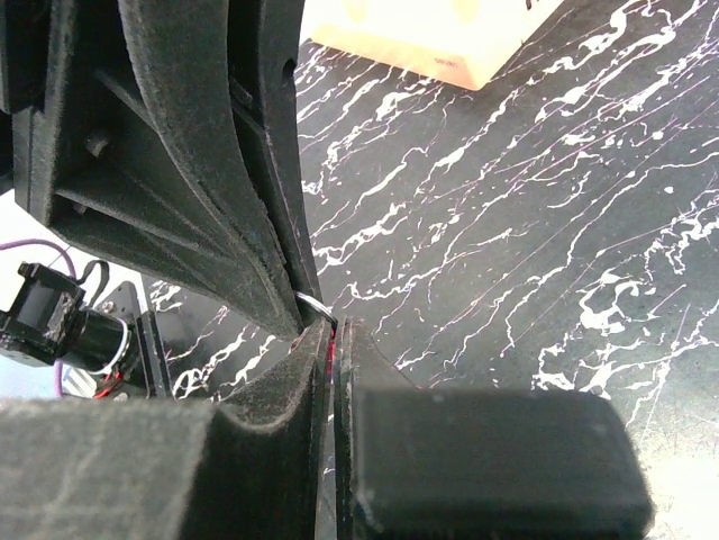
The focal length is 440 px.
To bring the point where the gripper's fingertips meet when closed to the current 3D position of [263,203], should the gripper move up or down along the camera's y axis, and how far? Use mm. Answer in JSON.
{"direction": "up", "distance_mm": 35}

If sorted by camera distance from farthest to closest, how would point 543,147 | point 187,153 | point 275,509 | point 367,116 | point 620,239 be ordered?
point 367,116 → point 543,147 → point 620,239 → point 187,153 → point 275,509

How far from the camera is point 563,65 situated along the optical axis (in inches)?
15.16

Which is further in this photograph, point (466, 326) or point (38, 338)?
point (38, 338)

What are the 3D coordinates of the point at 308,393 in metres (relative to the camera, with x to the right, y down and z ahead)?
(-0.010, 0.023, 0.085)

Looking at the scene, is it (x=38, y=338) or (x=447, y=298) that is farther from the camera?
(x=38, y=338)

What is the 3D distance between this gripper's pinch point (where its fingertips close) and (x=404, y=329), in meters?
0.193

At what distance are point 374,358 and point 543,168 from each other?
29.8 cm

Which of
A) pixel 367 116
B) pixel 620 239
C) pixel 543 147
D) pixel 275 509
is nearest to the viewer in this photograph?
pixel 275 509

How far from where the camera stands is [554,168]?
0.340 metres

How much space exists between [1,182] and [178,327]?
0.387m

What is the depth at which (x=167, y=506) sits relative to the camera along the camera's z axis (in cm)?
2.9

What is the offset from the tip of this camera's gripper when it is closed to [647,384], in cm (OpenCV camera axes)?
(16.9, 4.5, 9.5)

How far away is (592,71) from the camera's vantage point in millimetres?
367

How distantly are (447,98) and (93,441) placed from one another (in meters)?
0.459

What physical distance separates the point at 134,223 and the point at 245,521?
0.293 ft

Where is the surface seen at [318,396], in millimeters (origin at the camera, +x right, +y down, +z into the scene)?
(-10, 29, 106)

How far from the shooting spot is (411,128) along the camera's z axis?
17.37 inches

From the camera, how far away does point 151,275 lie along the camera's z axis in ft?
0.436

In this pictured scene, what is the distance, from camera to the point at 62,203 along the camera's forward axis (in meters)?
0.114

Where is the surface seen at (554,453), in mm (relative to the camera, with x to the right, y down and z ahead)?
(14, 13, 32)

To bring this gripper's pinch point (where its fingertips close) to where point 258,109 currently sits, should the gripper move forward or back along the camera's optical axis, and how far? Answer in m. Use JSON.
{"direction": "back", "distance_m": 0.052}

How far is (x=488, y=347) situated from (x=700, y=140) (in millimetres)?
201

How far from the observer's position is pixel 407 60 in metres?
0.473

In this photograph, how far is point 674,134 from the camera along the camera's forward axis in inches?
12.05

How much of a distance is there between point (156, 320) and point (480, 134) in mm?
395
